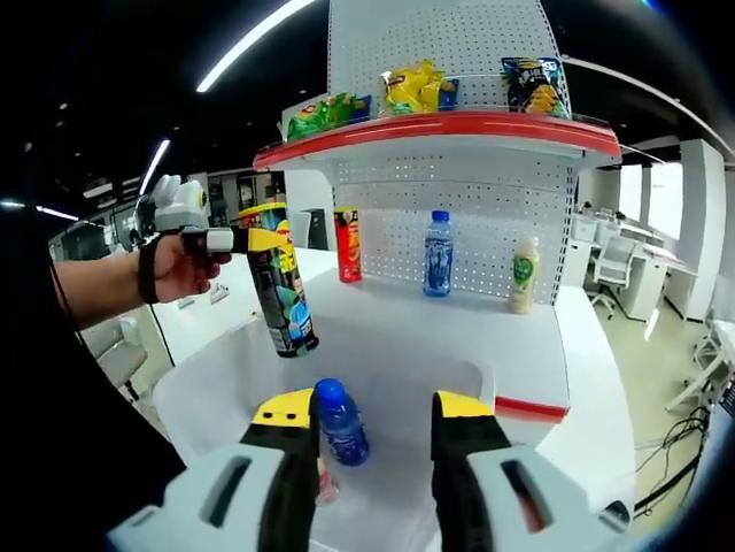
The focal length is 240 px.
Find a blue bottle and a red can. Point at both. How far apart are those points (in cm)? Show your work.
Blue bottle: pixel (340, 423), depth ≈ 27.9 cm
Red can: pixel (347, 244), depth ≈ 65.6 cm
Gap in the image plane ≈ 28.7 cm
Depth gap = 65.6 − 27.9 = 37.7 cm
Total distance = √(gap in the image plane² + depth gap²) = √(28.7² + 37.7²) = 47.4 cm
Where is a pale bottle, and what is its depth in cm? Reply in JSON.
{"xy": [524, 280], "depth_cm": 45.3}
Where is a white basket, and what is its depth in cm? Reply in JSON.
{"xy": [207, 385], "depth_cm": 29.8}
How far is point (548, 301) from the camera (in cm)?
51.5
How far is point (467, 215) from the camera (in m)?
0.569
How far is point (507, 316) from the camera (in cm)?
47.9
